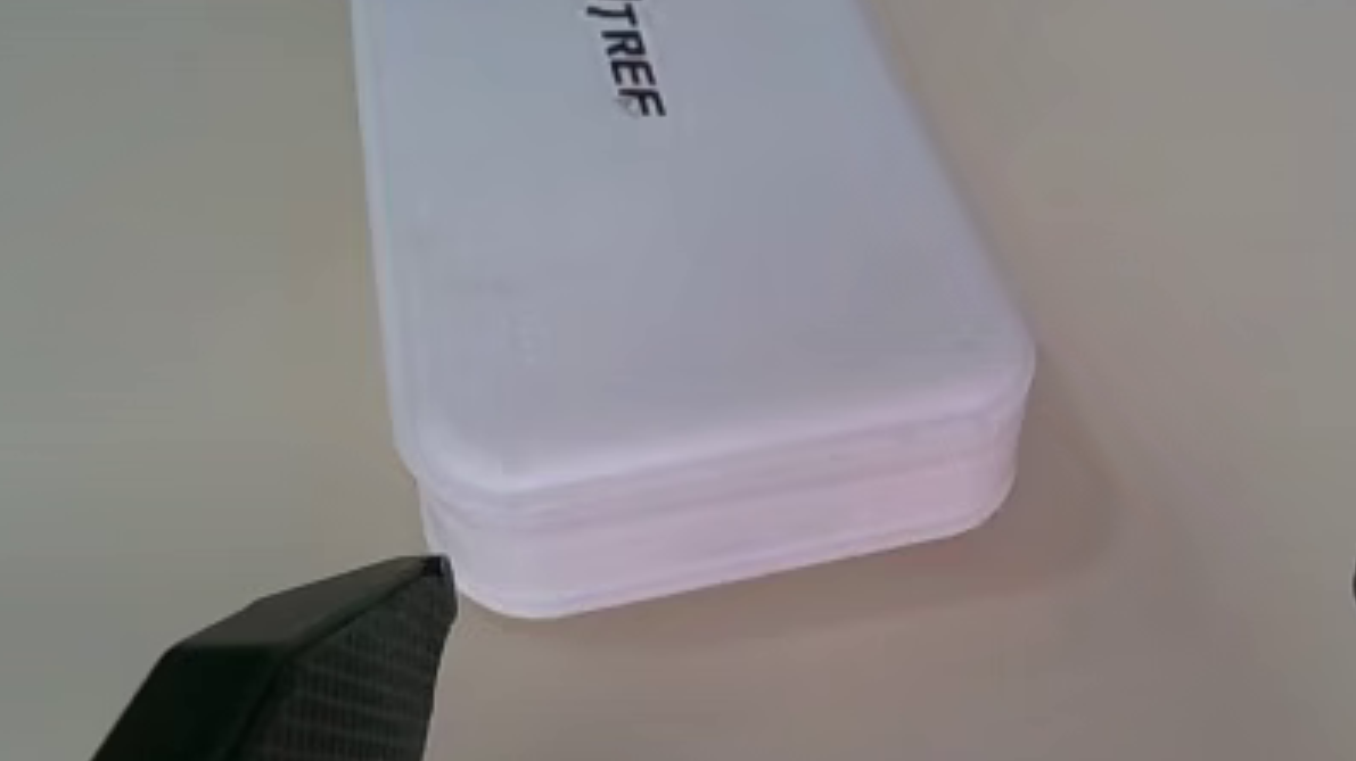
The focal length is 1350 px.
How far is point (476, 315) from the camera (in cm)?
15.1
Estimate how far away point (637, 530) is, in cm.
15.1
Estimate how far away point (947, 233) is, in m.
0.164
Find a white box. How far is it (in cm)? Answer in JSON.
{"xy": [705, 339], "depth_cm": 15.1}
